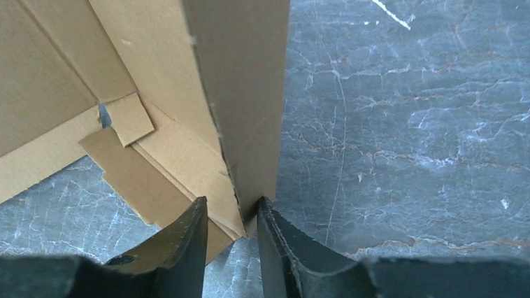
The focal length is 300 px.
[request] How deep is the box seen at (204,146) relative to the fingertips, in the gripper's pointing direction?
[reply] about 54 millimeters
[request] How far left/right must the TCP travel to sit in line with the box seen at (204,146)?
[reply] 18 millimeters to the left
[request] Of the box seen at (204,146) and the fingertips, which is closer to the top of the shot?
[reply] the box seen at (204,146)
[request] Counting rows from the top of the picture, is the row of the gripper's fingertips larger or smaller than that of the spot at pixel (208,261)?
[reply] smaller
